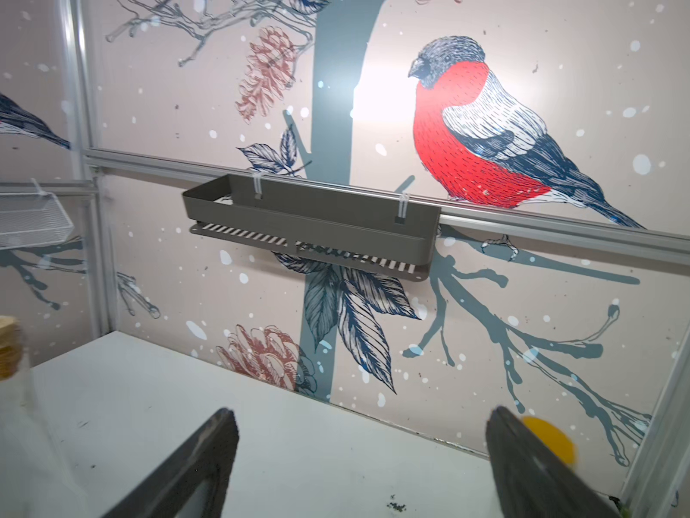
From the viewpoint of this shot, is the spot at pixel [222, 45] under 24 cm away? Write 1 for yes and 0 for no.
0
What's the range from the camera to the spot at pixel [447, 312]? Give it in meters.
about 0.540 m
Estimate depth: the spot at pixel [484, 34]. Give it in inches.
about 17.2 in
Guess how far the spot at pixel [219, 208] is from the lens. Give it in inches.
about 17.8 in
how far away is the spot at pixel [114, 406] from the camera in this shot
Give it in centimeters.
about 57.2 cm
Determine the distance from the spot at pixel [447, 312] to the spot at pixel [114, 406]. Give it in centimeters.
about 64.6 cm
